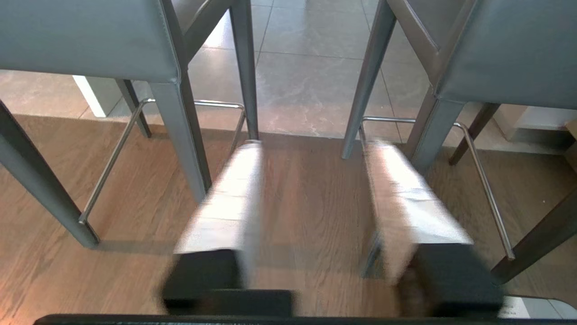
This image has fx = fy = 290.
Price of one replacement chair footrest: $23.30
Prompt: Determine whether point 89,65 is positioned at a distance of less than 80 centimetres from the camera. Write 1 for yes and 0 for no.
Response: 1

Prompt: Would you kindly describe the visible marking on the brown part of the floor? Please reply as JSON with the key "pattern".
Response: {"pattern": "wood grain"}

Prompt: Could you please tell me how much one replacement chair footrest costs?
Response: One replacement chair footrest costs $23.30.

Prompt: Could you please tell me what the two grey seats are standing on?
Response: On the floor

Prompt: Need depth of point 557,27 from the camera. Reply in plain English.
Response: About 30.3 centimetres from the camera.

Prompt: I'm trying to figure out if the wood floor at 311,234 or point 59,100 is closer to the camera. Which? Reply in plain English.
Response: The wood floor at 311,234, it seems.

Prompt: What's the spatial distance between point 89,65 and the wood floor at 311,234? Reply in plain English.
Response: My estimate is 66.3 centimetres.

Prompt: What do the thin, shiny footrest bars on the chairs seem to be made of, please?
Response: They seem to be made of metal.

